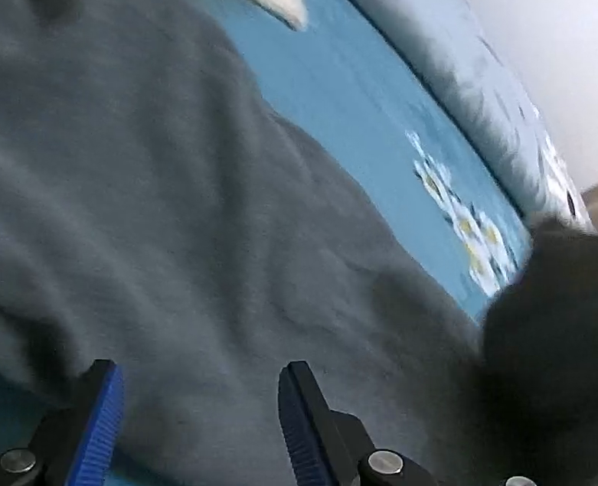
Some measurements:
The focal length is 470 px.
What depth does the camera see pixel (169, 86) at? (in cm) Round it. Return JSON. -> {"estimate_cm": 16}
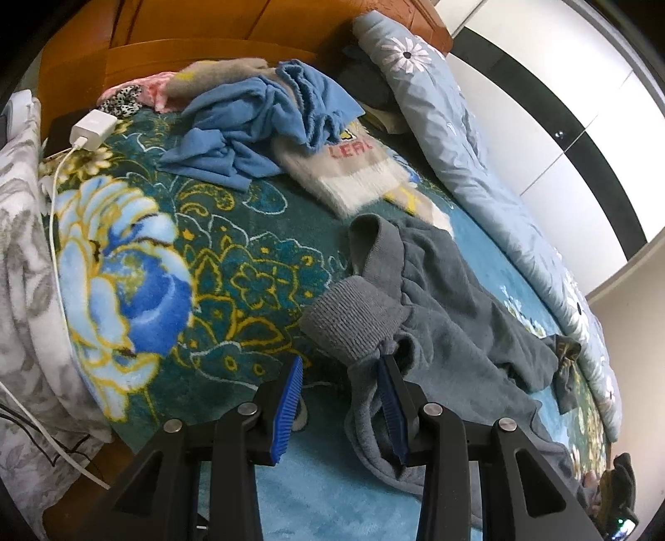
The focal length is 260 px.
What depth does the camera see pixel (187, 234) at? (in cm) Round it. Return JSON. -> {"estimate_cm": 19}
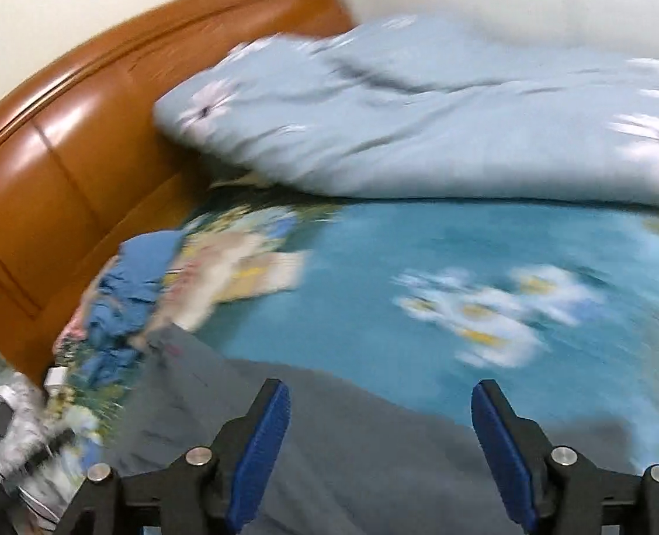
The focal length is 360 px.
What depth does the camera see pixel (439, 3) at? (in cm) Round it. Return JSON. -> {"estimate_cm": 127}
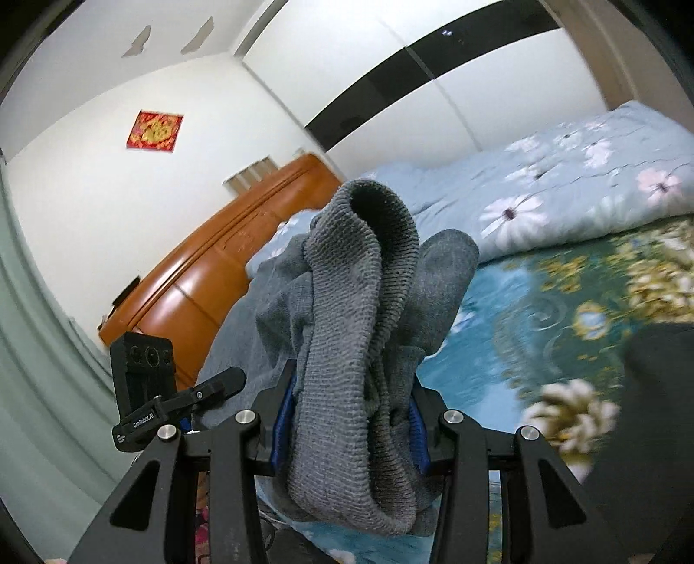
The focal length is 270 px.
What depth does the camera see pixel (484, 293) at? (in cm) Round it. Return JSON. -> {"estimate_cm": 56}
